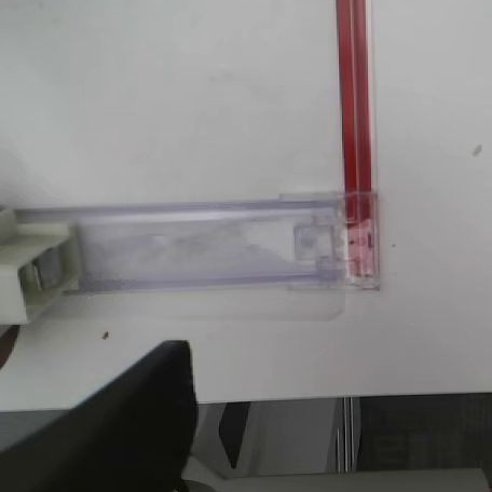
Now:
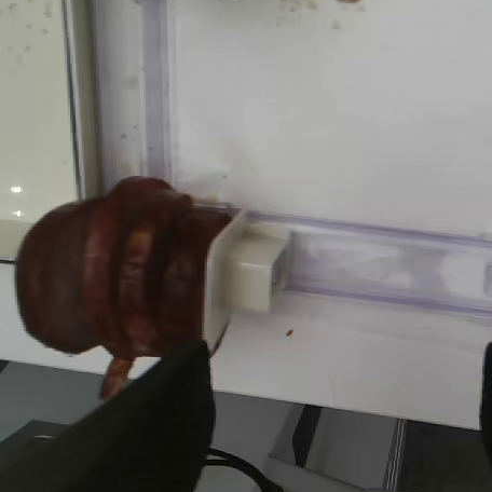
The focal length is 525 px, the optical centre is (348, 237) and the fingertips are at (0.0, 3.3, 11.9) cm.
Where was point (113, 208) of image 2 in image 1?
out of view
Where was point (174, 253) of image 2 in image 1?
out of view
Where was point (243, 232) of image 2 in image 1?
[10, 235]
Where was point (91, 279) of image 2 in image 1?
out of view
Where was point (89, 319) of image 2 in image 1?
out of view
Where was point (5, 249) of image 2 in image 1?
out of view
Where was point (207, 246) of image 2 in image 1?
out of view
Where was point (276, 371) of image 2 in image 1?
[102, 379]
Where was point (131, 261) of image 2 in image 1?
out of view
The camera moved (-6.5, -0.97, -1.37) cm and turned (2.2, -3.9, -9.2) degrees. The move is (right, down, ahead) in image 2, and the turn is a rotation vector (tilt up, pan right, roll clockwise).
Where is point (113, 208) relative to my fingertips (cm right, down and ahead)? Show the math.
In image 1: out of view, so can't triangulate
Estimated depth ≈ 16.8 cm
Right of the camera = (x − centre x) × depth / focal length = (113 − 348) × 16.8 / 525 = -7.5 cm
Down from the camera = (y − centre y) × depth / focal length = (208 − 237) × 16.8 / 525 = -0.9 cm
Offset = (right, down, depth) − fingertips = (-7.5, -0.9, 16.8) − (0.0, 3.3, 11.9) = (-7.5, -4.2, 4.9) cm
Between the fingers? no
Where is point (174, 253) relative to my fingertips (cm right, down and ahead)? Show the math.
In image 1: out of view, so can't triangulate
Estimated depth ≈ 16.6 cm
Right of the camera = (x − centre x) × depth / focal length = (174 − 348) × 16.6 / 525 = -5.5 cm
Down from the camera = (y − centre y) × depth / focal length = (253 − 237) × 16.6 / 525 = 0.5 cm
Offset = (right, down, depth) − fingertips = (-5.5, 0.5, 16.6) − (0.0, 3.3, 11.9) = (-5.5, -2.8, 4.7) cm
Between the fingers? no
